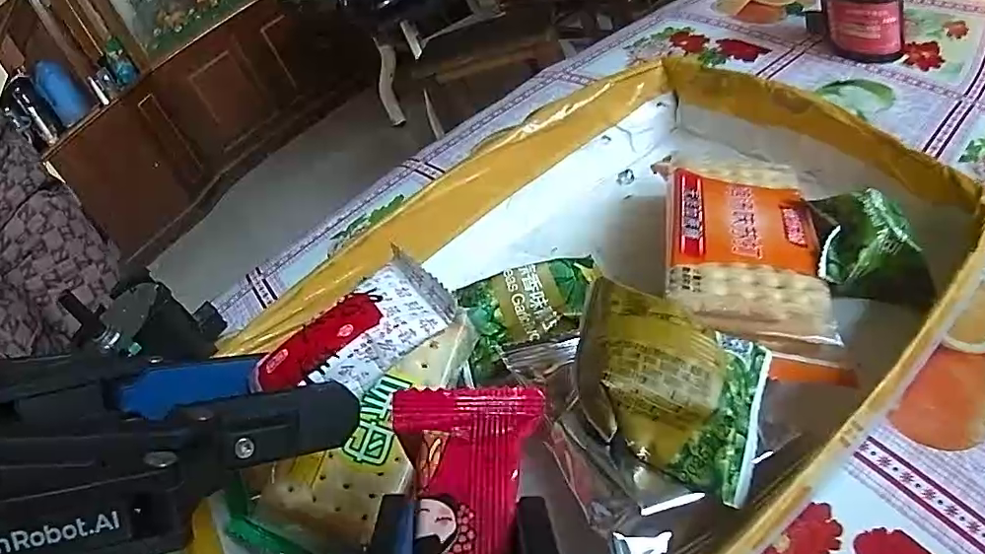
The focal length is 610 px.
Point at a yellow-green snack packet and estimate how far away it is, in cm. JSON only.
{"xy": [674, 388], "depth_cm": 14.1}
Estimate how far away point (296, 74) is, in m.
2.617
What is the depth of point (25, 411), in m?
0.145
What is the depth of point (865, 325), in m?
0.182
